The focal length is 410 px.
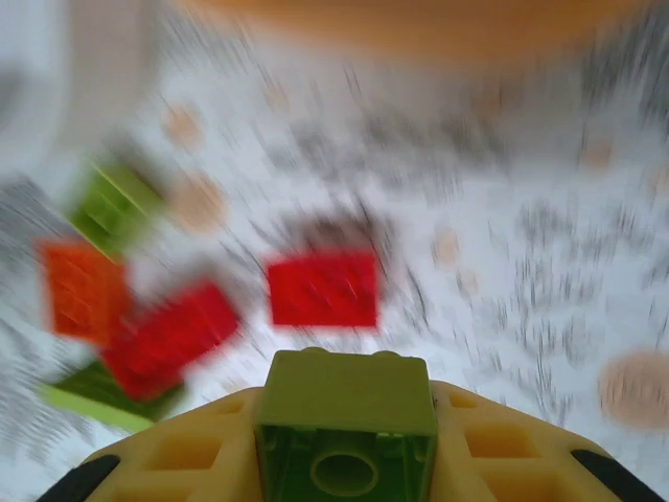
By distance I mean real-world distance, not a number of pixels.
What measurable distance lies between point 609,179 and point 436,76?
3.19 inches

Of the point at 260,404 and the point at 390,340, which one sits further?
the point at 390,340

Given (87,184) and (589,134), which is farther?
(87,184)

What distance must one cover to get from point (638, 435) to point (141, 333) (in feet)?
0.759

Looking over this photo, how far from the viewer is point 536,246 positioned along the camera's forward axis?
0.172m

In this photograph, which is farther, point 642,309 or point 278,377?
point 642,309

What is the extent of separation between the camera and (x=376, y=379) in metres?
0.079

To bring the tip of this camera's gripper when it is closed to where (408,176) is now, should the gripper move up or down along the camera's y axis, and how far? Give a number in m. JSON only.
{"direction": "up", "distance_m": 0.068}

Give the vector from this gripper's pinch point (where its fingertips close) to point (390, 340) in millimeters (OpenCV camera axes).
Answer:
(24, 7, 100)

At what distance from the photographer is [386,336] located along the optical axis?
0.193 meters

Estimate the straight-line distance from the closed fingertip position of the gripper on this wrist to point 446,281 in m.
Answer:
0.103

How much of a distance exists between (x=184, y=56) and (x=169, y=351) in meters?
0.137

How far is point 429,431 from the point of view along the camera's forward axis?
0.222ft

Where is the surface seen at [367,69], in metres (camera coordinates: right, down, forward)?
(0.013, -0.076, 0.171)

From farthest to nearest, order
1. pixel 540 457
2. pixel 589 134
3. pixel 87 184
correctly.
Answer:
pixel 87 184 > pixel 589 134 > pixel 540 457

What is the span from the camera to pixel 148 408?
7.84 inches

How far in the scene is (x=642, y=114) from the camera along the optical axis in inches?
6.12

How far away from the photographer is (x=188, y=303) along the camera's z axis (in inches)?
7.25

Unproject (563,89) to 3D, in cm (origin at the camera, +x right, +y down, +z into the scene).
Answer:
(8.9, -6.3, 15.9)

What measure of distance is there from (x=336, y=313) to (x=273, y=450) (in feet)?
0.342

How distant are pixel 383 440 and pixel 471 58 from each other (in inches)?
5.87

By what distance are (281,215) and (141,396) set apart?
0.371 feet

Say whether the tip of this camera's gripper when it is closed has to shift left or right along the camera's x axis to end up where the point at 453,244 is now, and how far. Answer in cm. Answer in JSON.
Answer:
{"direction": "right", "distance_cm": 4.9}

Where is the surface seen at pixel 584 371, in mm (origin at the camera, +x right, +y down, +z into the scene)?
(109, 53, 178)

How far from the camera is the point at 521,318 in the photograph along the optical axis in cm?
17.9

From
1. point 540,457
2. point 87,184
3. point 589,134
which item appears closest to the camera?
point 540,457

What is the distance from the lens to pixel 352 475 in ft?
0.248
